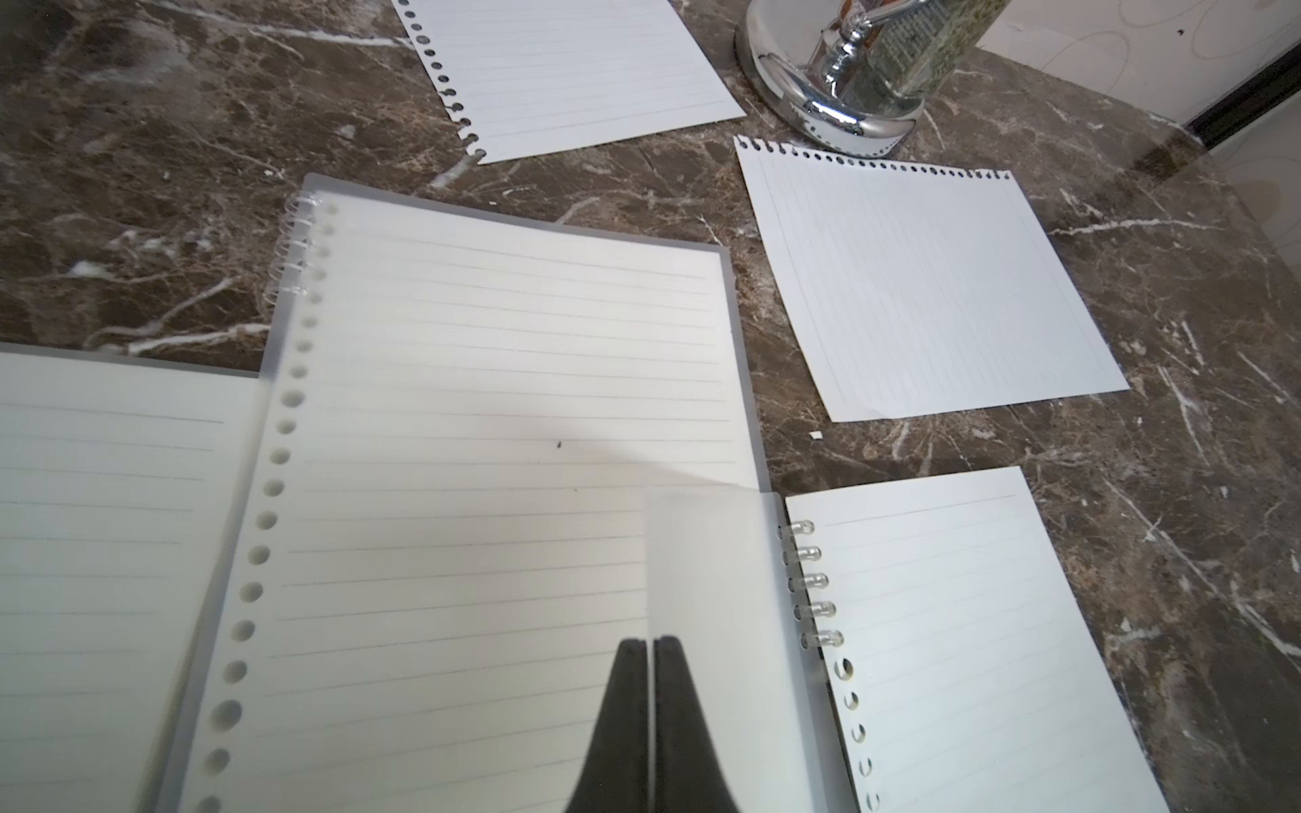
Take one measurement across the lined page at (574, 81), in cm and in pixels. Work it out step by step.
True size ≈ 17.6 cm
Opposite edges: (432, 81), (721, 81)
Apparent size = 721 - 432 = 289 px
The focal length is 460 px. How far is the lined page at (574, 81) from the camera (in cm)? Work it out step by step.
Distance = focal length × true size / apparent size = 460 × 17.6 / 289 = 28.0 cm
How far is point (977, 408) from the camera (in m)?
0.26
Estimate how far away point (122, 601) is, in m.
0.13
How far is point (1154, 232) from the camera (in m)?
0.40
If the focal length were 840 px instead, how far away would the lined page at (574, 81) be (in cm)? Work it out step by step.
Distance = focal length × true size / apparent size = 840 × 17.6 / 289 = 51.2 cm
